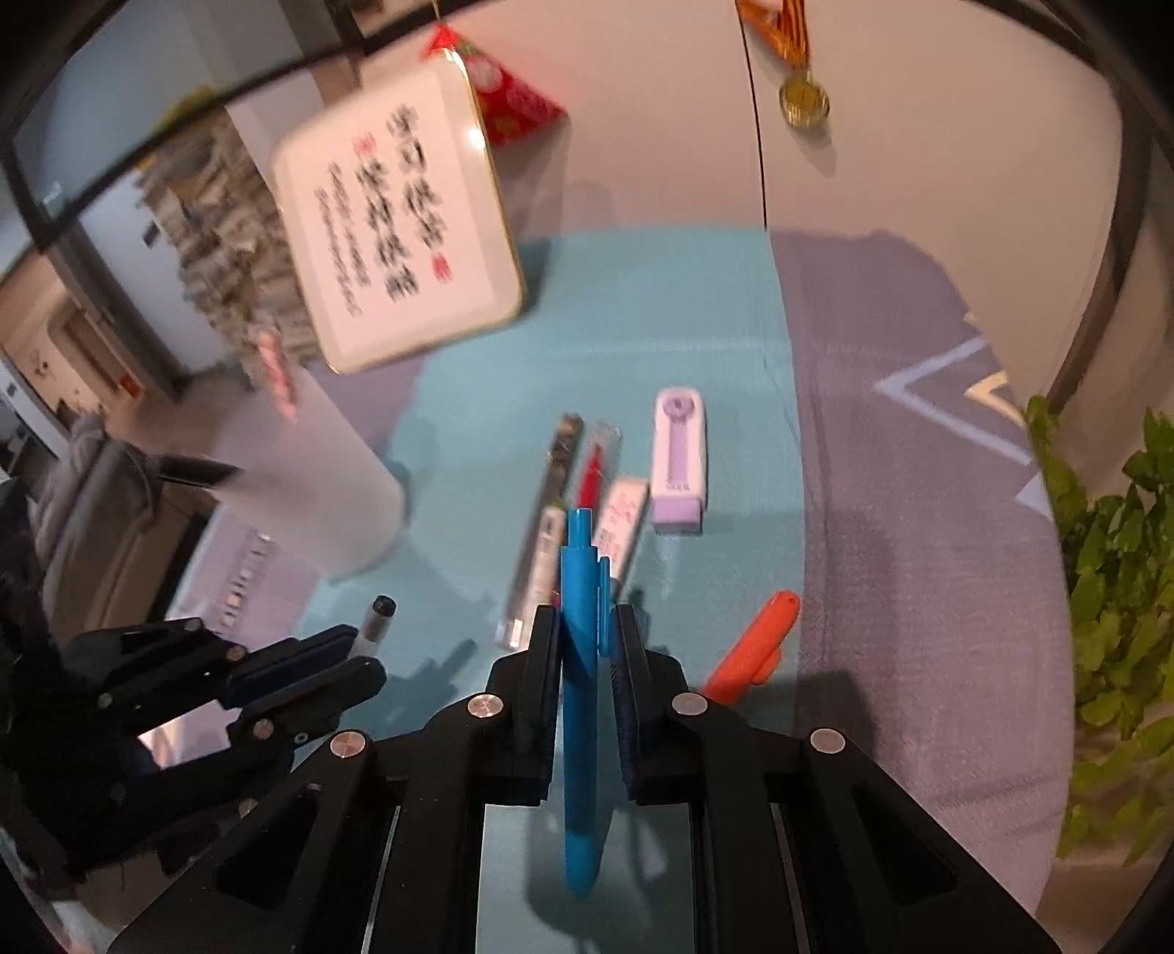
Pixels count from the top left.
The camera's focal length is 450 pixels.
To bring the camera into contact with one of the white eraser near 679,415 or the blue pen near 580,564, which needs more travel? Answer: the white eraser
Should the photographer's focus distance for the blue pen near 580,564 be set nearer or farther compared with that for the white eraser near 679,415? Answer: nearer
